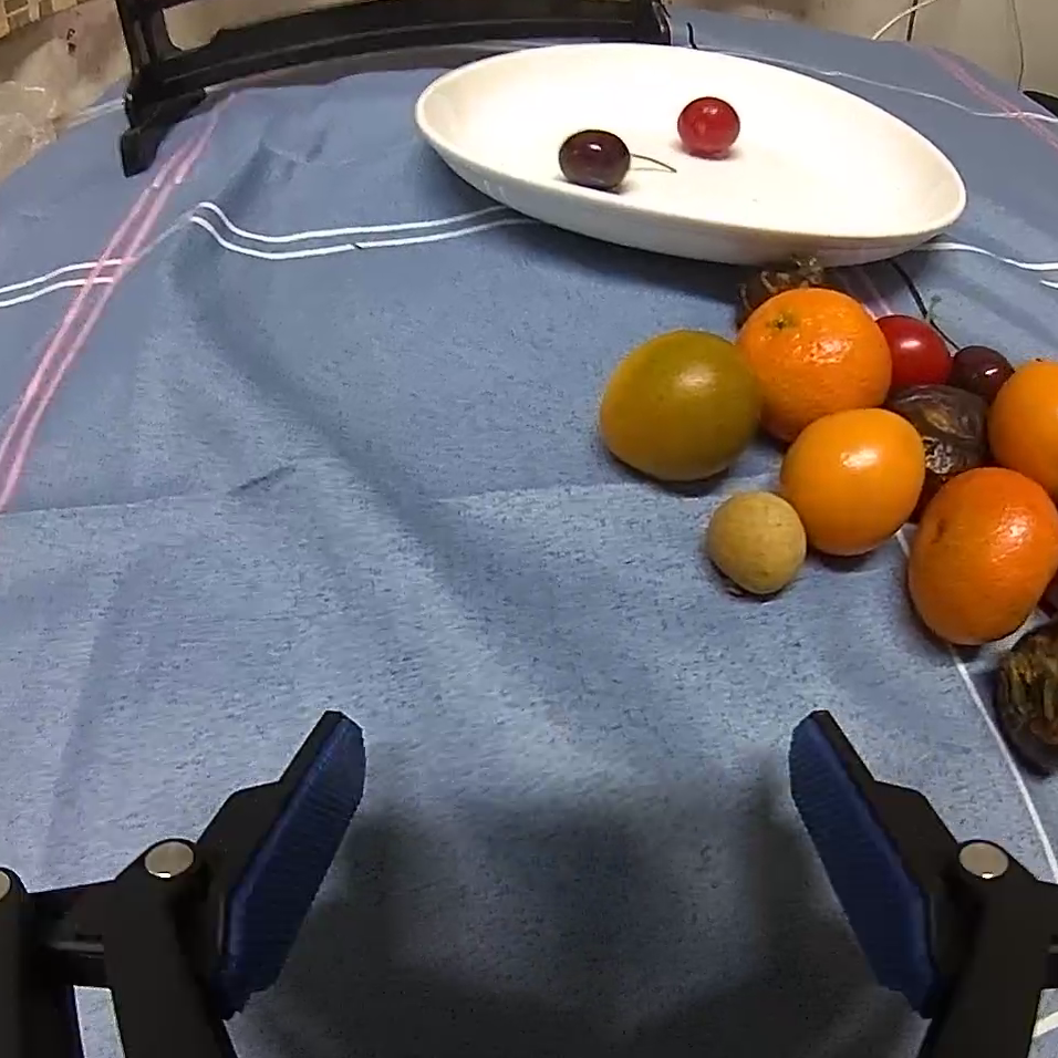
Setting something down next to the round screen at pixel column 383, row 32 but not between the round screen at pixel column 383, row 32 and the small tan longan at pixel column 754, row 541, which side of the round screen at pixel column 383, row 32 should it go, right or left?
A. right B. left
B
If the gripper were directly over the red cherry at pixel column 708, row 124 but should be over the round screen at pixel column 383, row 32, which way should it shift to correct the error, left or right?
A. right B. left
B
Which way should the gripper drift, left or right, to bump into the red cherry at pixel column 708, row 124?
A. right B. left
A
